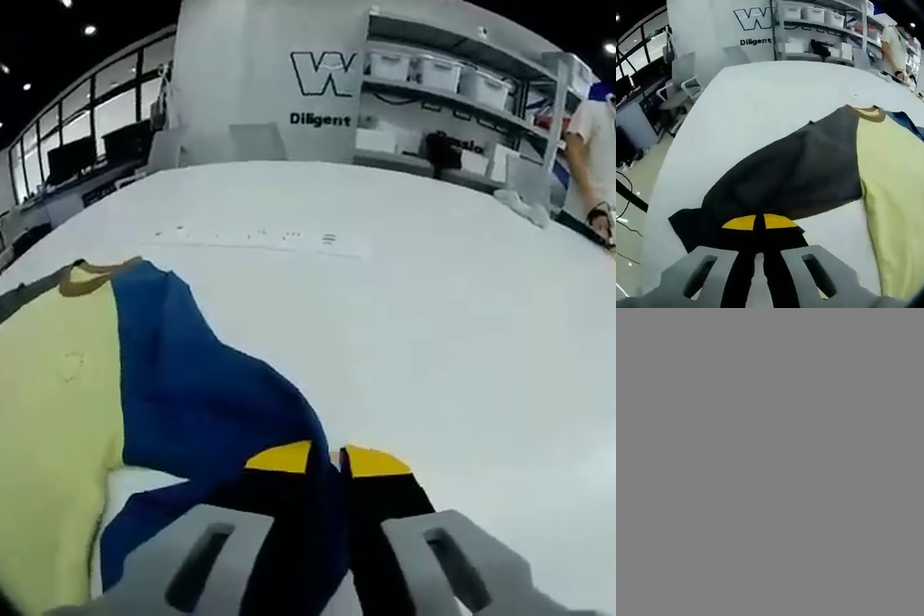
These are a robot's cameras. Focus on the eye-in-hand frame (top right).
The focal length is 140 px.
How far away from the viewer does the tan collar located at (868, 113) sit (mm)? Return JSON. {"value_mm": 253}
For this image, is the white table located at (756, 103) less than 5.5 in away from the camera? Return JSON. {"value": false}
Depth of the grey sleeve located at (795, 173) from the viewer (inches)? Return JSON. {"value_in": 6.0}
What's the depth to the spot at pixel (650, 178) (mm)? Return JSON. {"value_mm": 1012}
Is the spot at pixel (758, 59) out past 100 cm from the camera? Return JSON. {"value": true}
